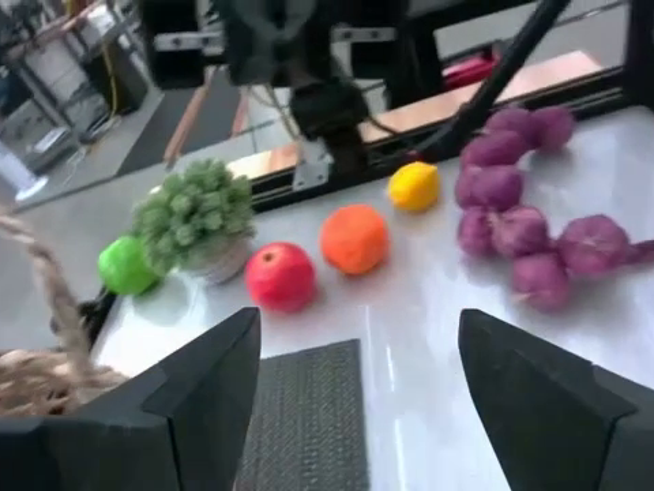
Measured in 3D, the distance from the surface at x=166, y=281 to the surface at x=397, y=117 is 16.5 inches.
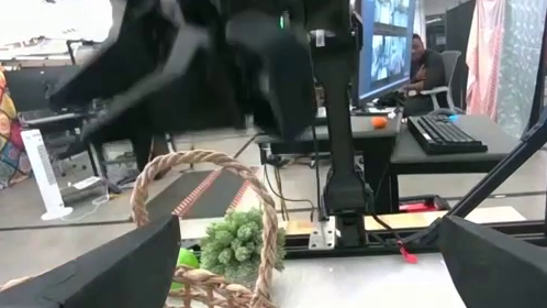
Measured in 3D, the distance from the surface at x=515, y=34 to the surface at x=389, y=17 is 125.4 inches.
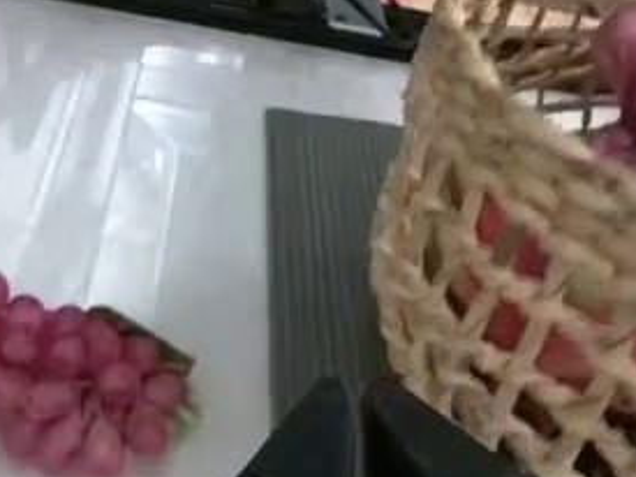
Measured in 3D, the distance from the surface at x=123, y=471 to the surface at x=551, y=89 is 10.9 inches.
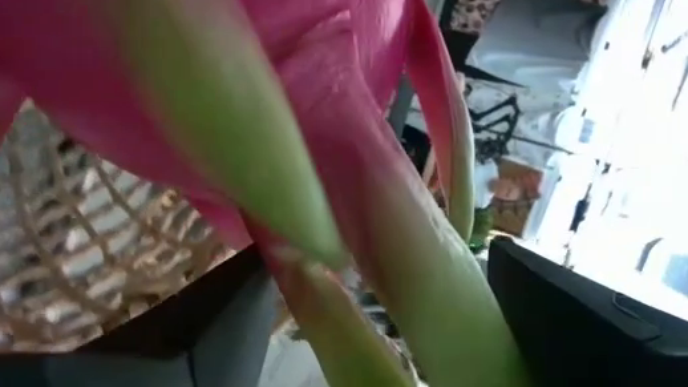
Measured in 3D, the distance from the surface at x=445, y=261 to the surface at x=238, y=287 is 1.5 inches.
